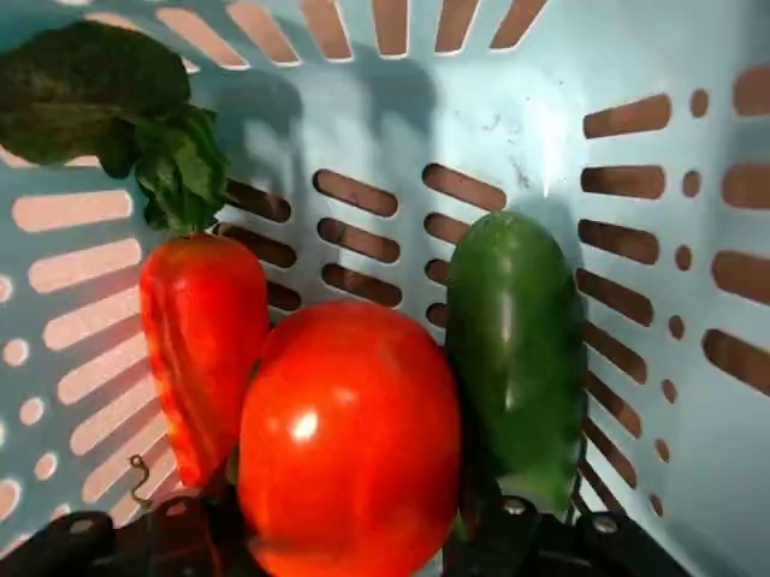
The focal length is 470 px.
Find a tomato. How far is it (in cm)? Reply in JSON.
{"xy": [349, 474], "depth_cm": 11.5}
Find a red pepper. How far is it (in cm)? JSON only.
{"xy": [201, 283], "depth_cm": 14.6}
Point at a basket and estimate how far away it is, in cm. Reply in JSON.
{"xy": [380, 123], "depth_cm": 16.9}
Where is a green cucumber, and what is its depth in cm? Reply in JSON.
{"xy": [514, 311], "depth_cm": 15.2}
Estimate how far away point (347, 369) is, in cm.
12.0
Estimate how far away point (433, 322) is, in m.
0.190
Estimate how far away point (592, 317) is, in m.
0.156
